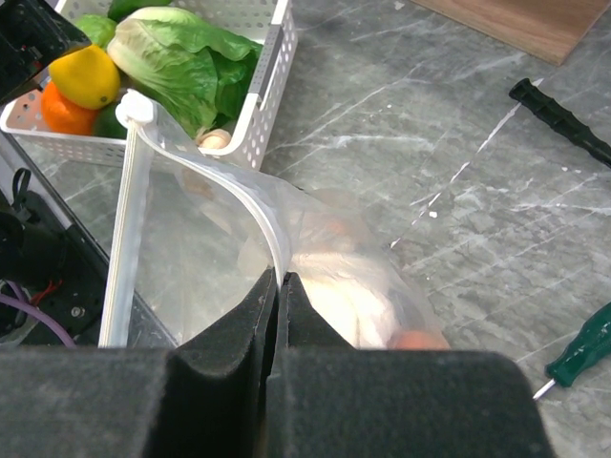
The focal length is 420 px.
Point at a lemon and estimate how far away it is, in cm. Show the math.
Pixel: (85, 76)
Endpoints: (61, 92), (115, 65)
Span in the image = sqrt((115 - 61)^2 + (92 - 65)^2) = 60 px
Actual span: about 6.1 cm
Depth = focal length * actual span / span in the image = 420 * 6.1 / 60 = 42.7 cm
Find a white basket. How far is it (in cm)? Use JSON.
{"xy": [254, 18], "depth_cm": 47.5}
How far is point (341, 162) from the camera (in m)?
0.424
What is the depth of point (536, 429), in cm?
3.0
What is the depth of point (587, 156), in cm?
36.7
